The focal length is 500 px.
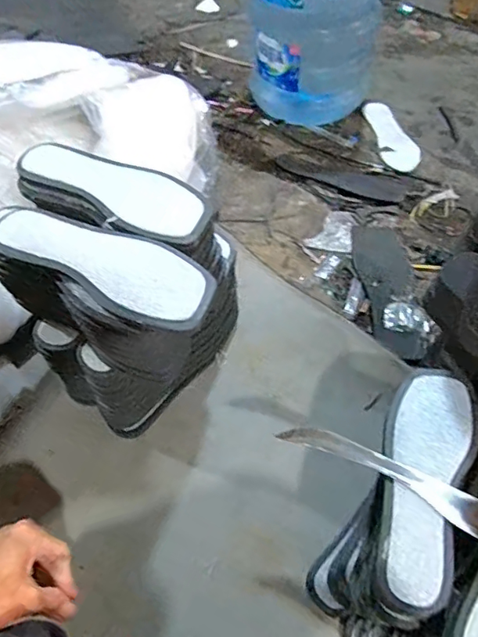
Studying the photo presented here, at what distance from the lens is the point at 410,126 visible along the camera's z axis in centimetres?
108.3

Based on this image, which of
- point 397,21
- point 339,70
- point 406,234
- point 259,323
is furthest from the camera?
point 397,21

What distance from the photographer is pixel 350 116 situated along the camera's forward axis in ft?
3.616

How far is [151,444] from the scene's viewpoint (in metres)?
0.676

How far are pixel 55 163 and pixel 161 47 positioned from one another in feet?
2.827

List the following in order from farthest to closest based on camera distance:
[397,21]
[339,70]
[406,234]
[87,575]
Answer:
[397,21] → [339,70] → [406,234] → [87,575]

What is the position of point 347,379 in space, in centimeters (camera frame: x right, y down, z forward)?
(15.6, 8.8, 71.1)

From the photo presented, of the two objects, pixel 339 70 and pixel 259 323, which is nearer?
pixel 259 323

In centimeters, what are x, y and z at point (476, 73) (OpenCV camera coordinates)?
(56.5, -58.2, 117.5)

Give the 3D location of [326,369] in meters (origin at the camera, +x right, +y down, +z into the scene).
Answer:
(0.128, 0.075, 0.725)

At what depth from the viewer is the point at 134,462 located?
26.28 inches

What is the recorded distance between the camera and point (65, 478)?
66.5 cm

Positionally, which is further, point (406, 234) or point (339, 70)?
point (339, 70)

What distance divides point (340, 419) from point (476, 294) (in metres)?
0.254

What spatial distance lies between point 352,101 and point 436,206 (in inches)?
12.35

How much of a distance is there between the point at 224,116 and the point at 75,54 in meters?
0.333

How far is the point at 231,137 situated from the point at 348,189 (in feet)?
0.874

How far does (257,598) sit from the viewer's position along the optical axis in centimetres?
57.3

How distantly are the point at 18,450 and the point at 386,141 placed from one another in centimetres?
90.9

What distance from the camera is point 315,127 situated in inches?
43.26

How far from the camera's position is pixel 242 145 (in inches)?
40.16

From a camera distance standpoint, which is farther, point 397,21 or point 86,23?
point 397,21

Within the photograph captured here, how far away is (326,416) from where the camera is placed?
69.0cm
